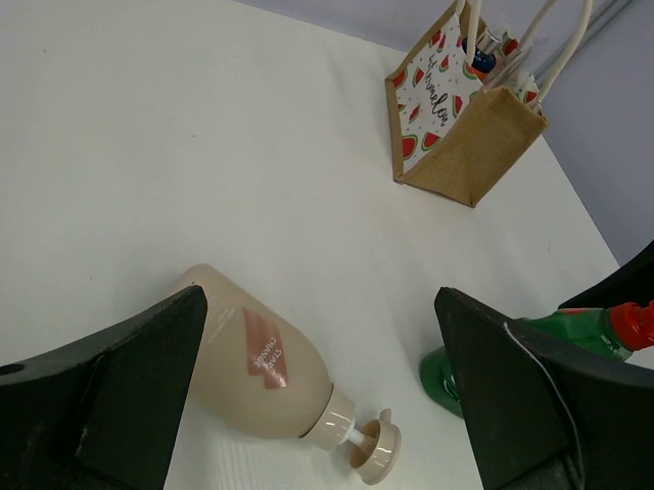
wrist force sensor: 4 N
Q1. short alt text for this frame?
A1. Gripper above bottles and a bag

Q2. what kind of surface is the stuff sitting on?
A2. It's all on a plain white surface, like a tabletop.

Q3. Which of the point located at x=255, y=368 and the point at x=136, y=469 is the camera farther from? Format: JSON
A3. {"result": "point located at x=255, y=368"}

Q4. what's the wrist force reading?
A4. 4 N

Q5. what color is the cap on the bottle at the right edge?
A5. The cap is red.

